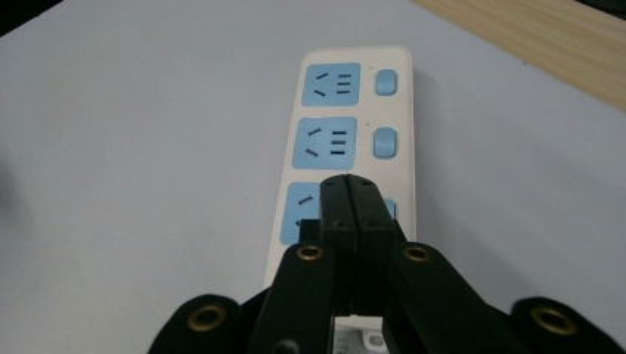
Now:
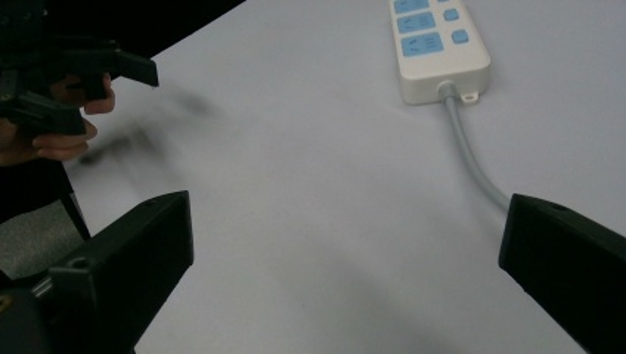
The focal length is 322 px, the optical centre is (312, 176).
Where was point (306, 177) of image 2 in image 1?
out of view
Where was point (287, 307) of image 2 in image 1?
out of view
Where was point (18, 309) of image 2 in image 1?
on the gripper
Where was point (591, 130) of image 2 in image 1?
out of view
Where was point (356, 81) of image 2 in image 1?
[225, 219]
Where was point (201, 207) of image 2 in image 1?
out of view
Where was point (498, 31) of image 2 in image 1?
[464, 164]
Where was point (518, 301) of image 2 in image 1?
out of view
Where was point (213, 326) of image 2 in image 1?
out of view
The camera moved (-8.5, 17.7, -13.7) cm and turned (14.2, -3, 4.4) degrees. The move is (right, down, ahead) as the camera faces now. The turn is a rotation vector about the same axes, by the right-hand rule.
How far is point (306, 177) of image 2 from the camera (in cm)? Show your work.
Match in image 1: out of view, so can't triangulate
Depth by eye ≈ 26.5 cm
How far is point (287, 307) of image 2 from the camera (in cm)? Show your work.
Match in image 1: out of view, so can't triangulate
Depth by eye ≈ 20.1 cm
